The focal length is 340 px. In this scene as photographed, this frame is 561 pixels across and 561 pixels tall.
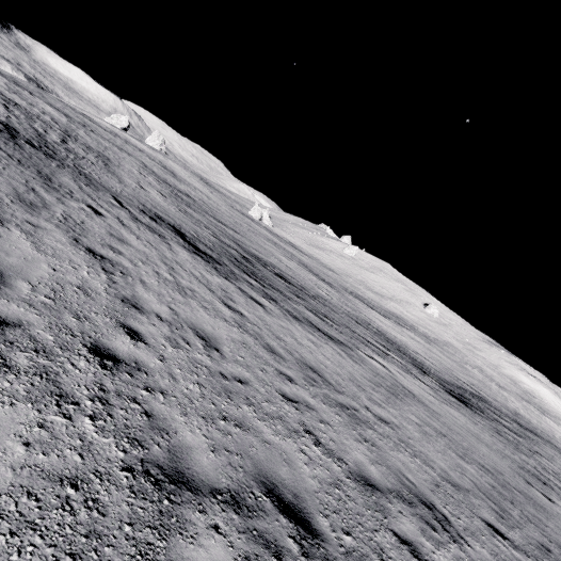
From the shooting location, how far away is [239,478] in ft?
14.9

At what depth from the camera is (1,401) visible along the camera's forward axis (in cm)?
346

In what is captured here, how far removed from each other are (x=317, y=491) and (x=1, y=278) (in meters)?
5.92

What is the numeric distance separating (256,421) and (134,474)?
8.65 ft

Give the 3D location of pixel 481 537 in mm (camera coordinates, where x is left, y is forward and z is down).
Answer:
(-4226, 7252, 5407)

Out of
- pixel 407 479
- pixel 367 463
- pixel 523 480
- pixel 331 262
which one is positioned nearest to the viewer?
pixel 367 463

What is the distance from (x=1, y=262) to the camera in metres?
5.61

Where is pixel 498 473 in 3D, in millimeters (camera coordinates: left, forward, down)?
(-7914, 12539, 7007)

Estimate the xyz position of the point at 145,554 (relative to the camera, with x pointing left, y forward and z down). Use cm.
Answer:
(121, 302, 245)

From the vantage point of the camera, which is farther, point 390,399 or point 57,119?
point 57,119

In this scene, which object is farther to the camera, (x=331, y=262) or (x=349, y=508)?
(x=331, y=262)

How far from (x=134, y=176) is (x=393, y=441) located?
24.7 m

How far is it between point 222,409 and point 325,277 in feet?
138

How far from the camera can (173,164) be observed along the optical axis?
207 feet

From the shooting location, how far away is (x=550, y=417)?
5455cm

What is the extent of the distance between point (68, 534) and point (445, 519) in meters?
7.13

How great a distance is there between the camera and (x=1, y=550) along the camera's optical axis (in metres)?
2.45

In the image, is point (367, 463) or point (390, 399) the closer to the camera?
point (367, 463)

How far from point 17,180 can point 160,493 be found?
9.94 meters

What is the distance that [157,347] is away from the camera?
6.21 m

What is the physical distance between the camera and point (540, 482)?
15.2 metres

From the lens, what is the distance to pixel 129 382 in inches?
193

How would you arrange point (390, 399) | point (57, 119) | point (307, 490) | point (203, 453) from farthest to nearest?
point (57, 119)
point (390, 399)
point (307, 490)
point (203, 453)
